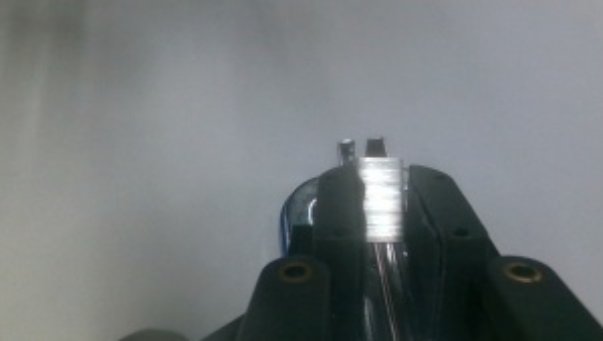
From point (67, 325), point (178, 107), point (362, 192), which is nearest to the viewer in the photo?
point (362, 192)

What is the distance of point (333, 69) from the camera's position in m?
0.205

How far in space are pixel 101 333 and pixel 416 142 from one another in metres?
0.135

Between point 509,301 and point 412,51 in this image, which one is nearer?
point 509,301

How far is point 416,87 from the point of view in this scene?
19.6 centimetres

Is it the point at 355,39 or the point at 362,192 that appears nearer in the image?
the point at 362,192

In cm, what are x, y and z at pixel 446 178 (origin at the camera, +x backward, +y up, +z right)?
(-9.4, -0.2, 3.2)

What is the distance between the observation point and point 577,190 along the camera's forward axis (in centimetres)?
16.1

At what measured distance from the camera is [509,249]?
15.1 centimetres

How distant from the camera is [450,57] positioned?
0.204 m

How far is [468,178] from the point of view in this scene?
168mm

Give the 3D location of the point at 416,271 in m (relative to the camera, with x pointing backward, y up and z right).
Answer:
(-0.083, -0.020, 0.022)

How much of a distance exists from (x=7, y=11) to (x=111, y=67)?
0.258ft

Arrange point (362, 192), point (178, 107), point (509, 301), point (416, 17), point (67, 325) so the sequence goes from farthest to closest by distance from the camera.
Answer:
point (416, 17), point (178, 107), point (67, 325), point (362, 192), point (509, 301)

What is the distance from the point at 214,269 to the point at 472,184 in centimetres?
10.2

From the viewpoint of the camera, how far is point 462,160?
17.3 cm

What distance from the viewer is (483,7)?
222 millimetres

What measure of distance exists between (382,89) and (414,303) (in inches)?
5.13

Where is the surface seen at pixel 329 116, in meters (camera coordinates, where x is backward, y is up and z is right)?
(-0.191, 0.024, 0.013)

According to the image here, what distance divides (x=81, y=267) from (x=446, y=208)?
0.136 metres

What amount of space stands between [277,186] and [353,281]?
0.101 metres

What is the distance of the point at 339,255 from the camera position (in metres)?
0.076
